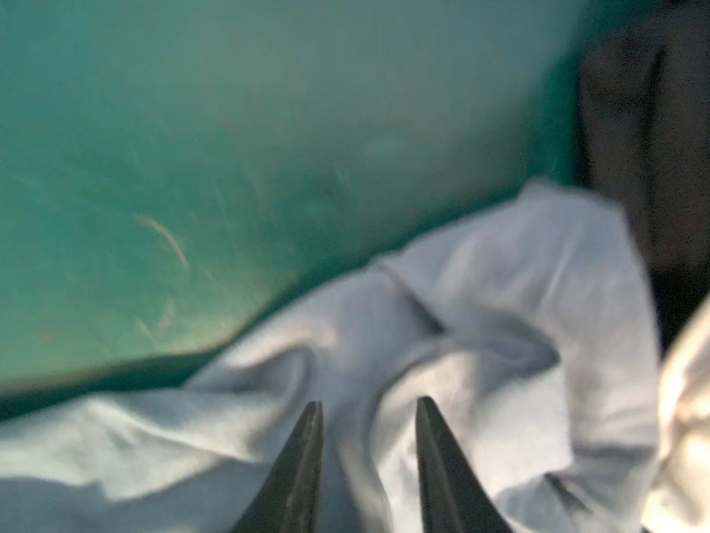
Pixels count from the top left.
Let me know the depth of the surface at (604, 405).
(1) 25 millimeters
(2) 106 millimeters
(3) 51 millimeters
Answer:
2
camera distance: the surface at (524, 296) less than the surface at (507, 148)?
(1) Yes
(2) No
Answer:
1
distance camera the surface at (24, 131)
(1) 99 millimeters
(2) 35 millimeters
(3) 59 millimeters
Answer:
1
What's the distance to the surface at (507, 506) from the camera position?
(1) 233 millimeters
(2) 130 millimeters
Answer:
2
how far away is the surface at (89, 276) from the camera in this shot
(1) 306 millimeters
(2) 111 millimeters
(3) 507 millimeters
(4) 184 millimeters
Answer:
2
